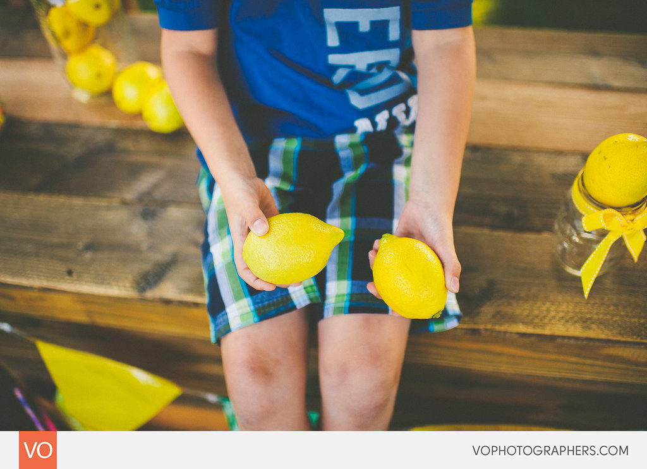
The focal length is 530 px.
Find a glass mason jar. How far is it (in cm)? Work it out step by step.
Location: (582, 238)
Opposite edges: (568, 189), (598, 274)
Size in pixels = √((598 - 568)² + (274 - 189)²) = 90 px
True size ≈ 10.0 cm
Depth = focal length × true size / size in pixels = 530 × 10.0 / 90 = 58.9 cm
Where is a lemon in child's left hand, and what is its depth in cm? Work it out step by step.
Location: (409, 277)
Opposite edges: (383, 236), (434, 316)
Size in pixels = √((434 - 383)² + (316 - 236)²) = 95 px
True size ≈ 7.9 cm
Depth = focal length × true size / size in pixels = 530 × 7.9 / 95 = 44.1 cm
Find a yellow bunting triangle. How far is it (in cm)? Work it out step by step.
Location: (104, 389)
Opposite edges: (47, 367), (161, 409)
Size in pixels = √((161 - 47)² + (409 - 367)²) = 121 px
True size ≈ 14.6 cm
Depth = focal length × true size / size in pixels = 530 × 14.6 / 121 = 64.0 cm
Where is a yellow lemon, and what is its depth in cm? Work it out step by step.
Location: (290, 248)
Opposite edges: (246, 262), (342, 231)
Size in pixels = √((342 - 246)² + (262 - 231)²) = 101 px
True size ≈ 8.4 cm
Depth = focal length × true size / size in pixels = 530 × 8.4 / 101 = 44.1 cm
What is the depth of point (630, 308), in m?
0.569
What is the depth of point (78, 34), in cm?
76.2
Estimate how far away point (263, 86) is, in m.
0.546
